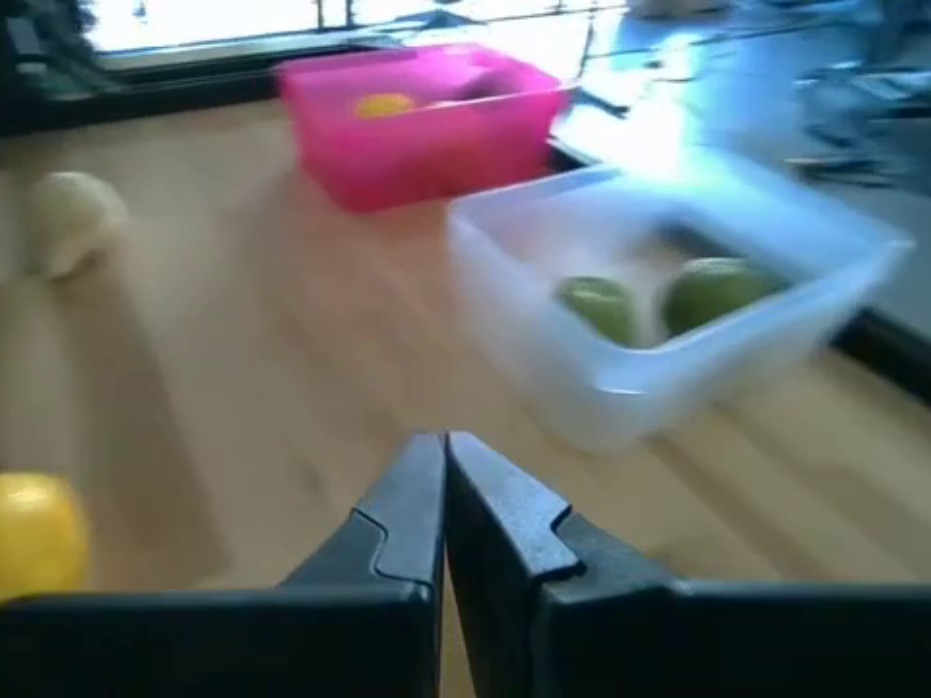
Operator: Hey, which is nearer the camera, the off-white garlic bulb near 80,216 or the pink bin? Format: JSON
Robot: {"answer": "off-white garlic bulb"}
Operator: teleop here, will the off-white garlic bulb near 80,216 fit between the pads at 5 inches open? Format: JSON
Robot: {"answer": true}
